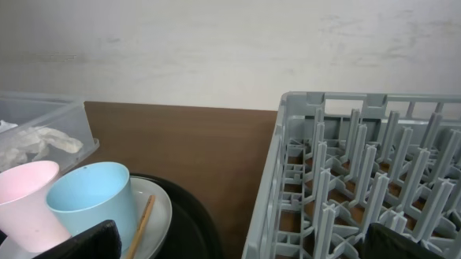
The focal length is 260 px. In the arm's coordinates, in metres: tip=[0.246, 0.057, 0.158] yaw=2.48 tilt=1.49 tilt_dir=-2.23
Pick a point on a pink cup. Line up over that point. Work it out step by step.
Pink cup: pixel (23, 216)
Where the gripper would land: below the image
Error right in the image ≈ -0.220 m
Error up in the image ≈ 0.114 m
Image right, in the arm's axes = (cos(yaw), sin(yaw)) = (cos(2.48), sin(2.48)) = (-0.789, 0.614)
Image up, in the arm's axes = (-sin(yaw), cos(yaw)) = (-0.614, -0.789)
Move = error right * image right + error up * image up = -0.220 * (-0.789, 0.614) + 0.114 * (-0.614, -0.789) = (0.104, -0.225) m
Goal = tip + move = (0.246, 0.057) + (0.104, -0.225) = (0.350, -0.168) m
Distance to move = sqrt(0.104^2 + (-0.225)^2) = 0.248 m
Lined up before the move (within 0.02 m)? 0.248 >= 0.02, so no
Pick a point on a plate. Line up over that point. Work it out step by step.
Plate: pixel (10, 256)
Where the gripper would land: below the image
Error right in the image ≈ -0.256 m
Error up in the image ≈ 0.111 m
Image right, in the arm's axes = (cos(yaw), sin(yaw)) = (cos(2.48), sin(2.48)) = (-0.789, 0.614)
Image up, in the arm's axes = (-sin(yaw), cos(yaw)) = (-0.614, -0.789)
Move = error right * image right + error up * image up = -0.256 * (-0.789, 0.614) + 0.111 * (-0.614, -0.789) = (0.134, -0.245) m
Goal = tip + move = (0.246, 0.057) + (0.134, -0.245) = (0.380, -0.188) m
Distance to move = sqrt(0.134^2 + (-0.245)^2) = 0.279 m
Lined up before the move (within 0.02 m)? 0.279 >= 0.02, so no
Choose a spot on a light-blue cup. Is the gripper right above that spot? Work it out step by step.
Light-blue cup: pixel (89, 196)
Where the gripper would land: below the image
Error right in the image ≈ -0.173 m
Error up in the image ≈ 0.148 m
Image right, in the arm's axes = (cos(yaw), sin(yaw)) = (cos(2.48), sin(2.48)) = (-0.789, 0.614)
Image up, in the arm's axes = (-sin(yaw), cos(yaw)) = (-0.614, -0.789)
Move = error right * image right + error up * image up = -0.173 * (-0.789, 0.614) + 0.148 * (-0.614, -0.789) = (0.046, -0.223) m
Goal = tip + move = (0.246, 0.057) + (0.046, -0.223) = (0.292, -0.166) m
Distance to move = sqrt(0.046^2 + (-0.223)^2) = 0.228 m
Lined up (within 0.02 m)? 0.228 >= 0.02, so no
